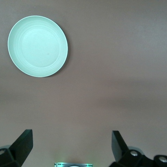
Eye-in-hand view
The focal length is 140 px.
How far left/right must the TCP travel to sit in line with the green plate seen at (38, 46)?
Best guess: 15.8 centimetres to the left.
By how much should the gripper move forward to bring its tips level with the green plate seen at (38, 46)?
About 38.4 centimetres.
